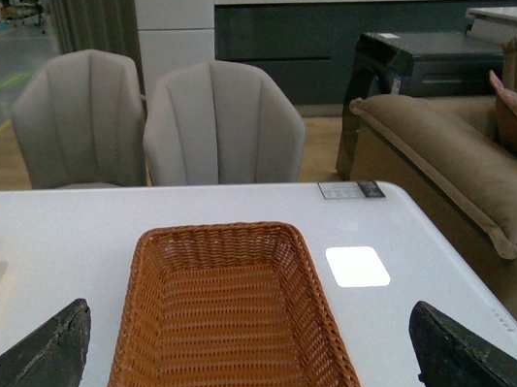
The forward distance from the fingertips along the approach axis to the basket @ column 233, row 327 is 0.299 m.
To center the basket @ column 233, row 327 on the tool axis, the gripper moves 0.011 m right and 0.305 m down.
